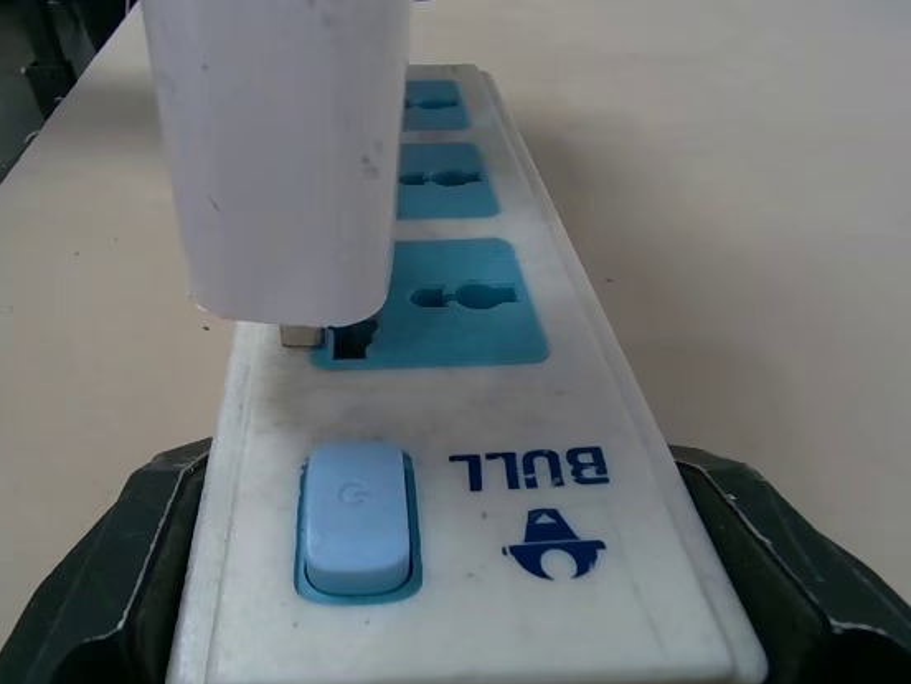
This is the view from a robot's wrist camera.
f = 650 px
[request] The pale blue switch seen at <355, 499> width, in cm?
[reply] It's about 1.0 cm across.
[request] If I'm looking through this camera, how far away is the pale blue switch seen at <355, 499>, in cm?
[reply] It's 6.9 cm away.
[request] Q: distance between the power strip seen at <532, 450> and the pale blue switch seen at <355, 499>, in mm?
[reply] 22 mm
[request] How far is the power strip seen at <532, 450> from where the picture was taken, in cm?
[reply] Somewhere near 7.5 cm.
